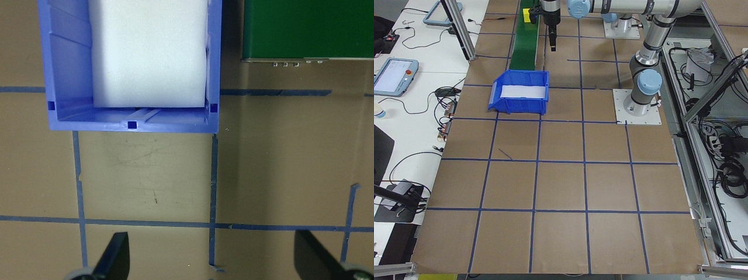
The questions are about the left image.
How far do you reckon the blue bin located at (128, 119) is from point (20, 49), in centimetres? 26.7 cm
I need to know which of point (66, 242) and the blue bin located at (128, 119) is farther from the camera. Point (66, 242)
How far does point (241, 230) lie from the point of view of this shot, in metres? 0.483 m
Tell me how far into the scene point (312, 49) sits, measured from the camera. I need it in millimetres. 350 mm
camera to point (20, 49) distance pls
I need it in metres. 0.439 m
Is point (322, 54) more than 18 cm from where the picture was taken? Yes
